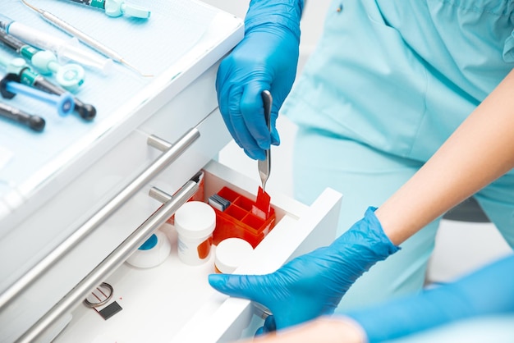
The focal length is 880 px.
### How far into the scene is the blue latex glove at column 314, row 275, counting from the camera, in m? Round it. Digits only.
0.92

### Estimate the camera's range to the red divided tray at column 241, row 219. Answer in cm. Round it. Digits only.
104

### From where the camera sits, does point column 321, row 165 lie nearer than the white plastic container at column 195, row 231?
nope

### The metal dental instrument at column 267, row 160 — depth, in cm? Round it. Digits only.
104

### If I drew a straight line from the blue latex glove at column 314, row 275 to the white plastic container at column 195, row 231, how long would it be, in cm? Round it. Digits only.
16

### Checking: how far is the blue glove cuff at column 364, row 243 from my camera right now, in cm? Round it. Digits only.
94

